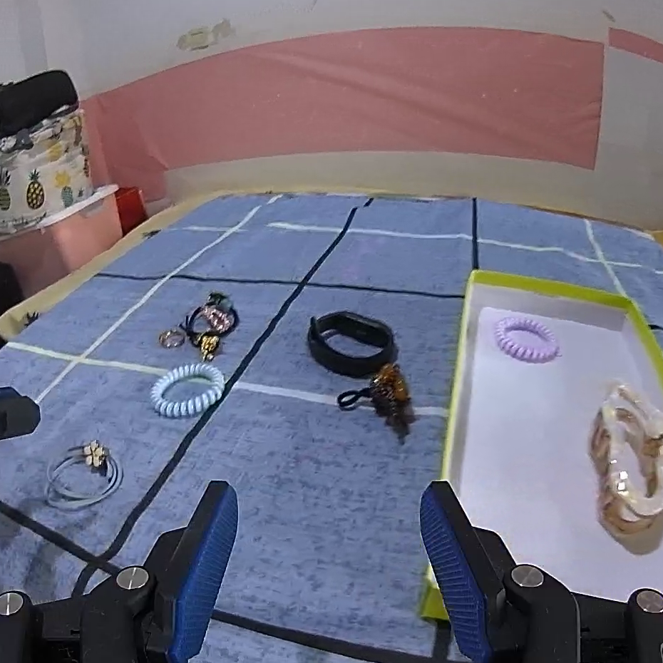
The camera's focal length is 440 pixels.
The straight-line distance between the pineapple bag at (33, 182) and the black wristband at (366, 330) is one hundred forty centimetres.
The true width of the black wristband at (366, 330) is seven centimetres.
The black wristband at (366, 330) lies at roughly thirty-two centimetres from the camera.
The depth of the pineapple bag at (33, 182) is one hundred ten centimetres.
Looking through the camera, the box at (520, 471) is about twenty-two centimetres away.
